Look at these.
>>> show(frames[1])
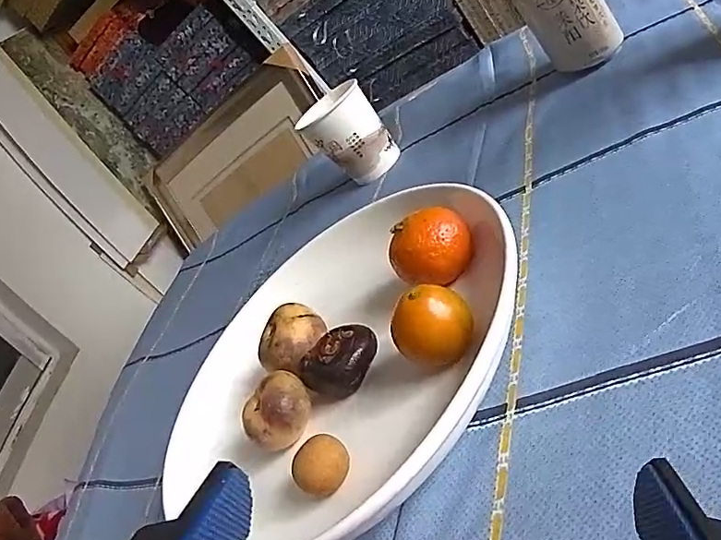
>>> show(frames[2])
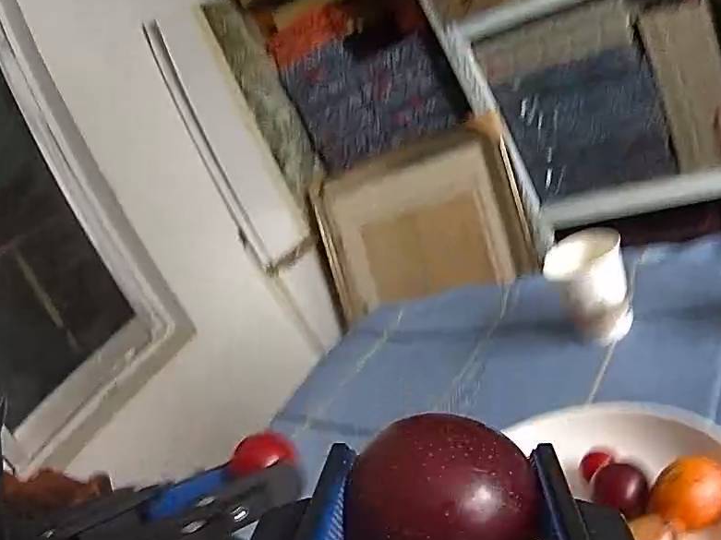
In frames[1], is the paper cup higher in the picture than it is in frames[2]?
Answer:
yes
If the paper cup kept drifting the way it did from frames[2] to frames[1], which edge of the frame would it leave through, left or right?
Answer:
left
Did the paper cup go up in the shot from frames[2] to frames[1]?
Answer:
yes
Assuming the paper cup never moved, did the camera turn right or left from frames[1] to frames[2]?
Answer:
left
